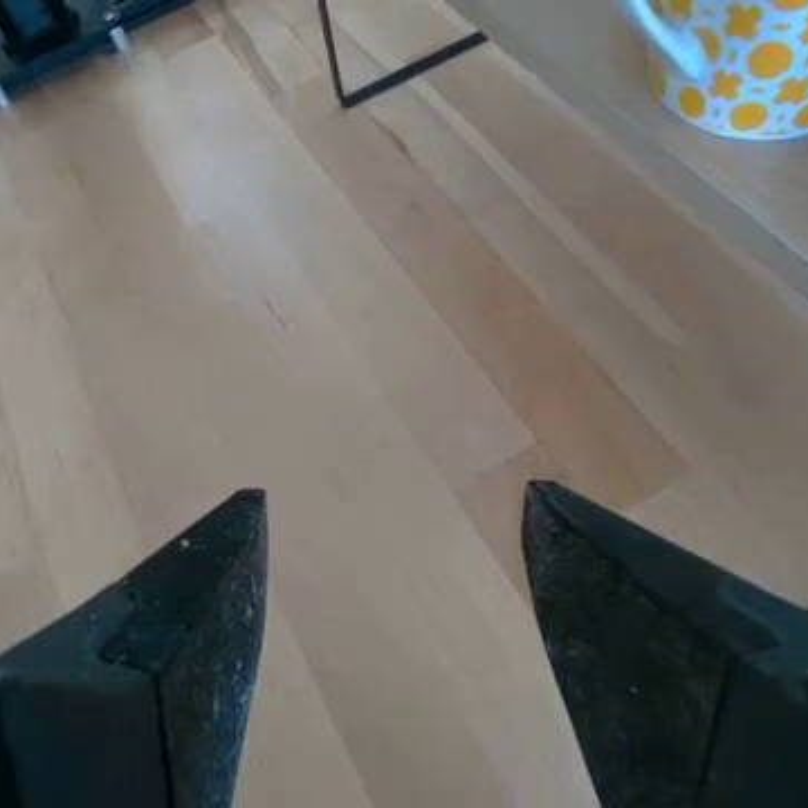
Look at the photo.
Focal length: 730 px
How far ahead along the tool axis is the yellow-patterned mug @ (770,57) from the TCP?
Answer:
roughly 11.6 centimeters
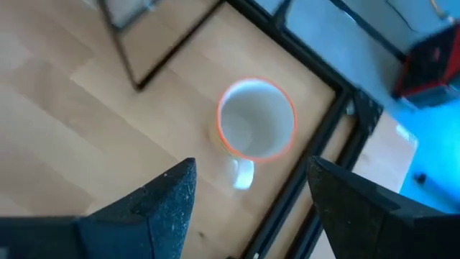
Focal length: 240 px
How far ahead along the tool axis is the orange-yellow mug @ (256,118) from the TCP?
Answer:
roughly 18.8 centimeters
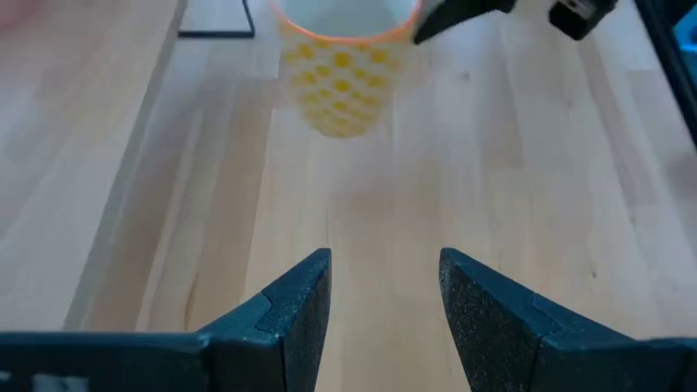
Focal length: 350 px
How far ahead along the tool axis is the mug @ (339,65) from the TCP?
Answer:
roughly 12.9 centimeters
